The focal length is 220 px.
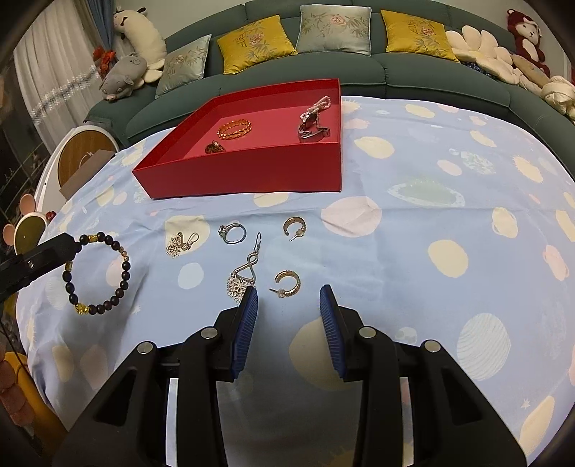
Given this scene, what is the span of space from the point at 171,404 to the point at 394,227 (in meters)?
0.201

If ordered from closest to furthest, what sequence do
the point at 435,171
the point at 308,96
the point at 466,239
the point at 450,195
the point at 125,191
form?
the point at 466,239 → the point at 450,195 → the point at 435,171 → the point at 125,191 → the point at 308,96

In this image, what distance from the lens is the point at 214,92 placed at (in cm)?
81.9

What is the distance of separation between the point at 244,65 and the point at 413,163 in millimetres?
1173

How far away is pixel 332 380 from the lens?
3.92 inches

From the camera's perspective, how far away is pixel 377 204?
17.1 cm

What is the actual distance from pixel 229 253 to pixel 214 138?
0.243m

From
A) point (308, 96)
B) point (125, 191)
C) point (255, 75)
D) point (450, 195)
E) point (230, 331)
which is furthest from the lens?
point (255, 75)

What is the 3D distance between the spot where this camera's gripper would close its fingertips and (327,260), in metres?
0.037

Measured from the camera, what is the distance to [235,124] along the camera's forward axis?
33.9cm

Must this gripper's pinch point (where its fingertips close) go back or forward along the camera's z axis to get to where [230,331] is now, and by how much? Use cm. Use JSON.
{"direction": "back", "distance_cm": 5.1}

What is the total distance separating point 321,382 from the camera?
0.100 metres

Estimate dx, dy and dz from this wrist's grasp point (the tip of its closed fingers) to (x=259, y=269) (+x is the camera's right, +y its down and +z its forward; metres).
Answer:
(-0.021, -0.011, 0.026)

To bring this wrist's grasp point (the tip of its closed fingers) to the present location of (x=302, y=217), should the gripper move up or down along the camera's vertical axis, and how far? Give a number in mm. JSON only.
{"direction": "up", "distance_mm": 49}

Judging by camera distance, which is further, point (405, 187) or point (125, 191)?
point (125, 191)

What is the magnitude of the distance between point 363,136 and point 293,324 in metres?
0.227

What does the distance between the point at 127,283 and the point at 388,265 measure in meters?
0.221

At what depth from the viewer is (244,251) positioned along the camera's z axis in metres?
0.168

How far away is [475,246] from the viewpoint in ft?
0.410

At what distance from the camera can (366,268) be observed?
5.47 inches

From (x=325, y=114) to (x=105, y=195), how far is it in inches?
16.23

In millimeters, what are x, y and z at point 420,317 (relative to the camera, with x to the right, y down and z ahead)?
(80, 51, 109)

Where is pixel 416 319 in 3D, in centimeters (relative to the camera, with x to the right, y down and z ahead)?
(7.7, 5.2, 10.9)

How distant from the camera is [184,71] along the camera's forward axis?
98.6 cm

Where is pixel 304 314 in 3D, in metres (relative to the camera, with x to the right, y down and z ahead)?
(0.010, 0.049, 0.128)

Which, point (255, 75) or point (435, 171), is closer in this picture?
point (435, 171)

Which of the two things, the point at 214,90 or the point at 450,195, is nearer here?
the point at 450,195
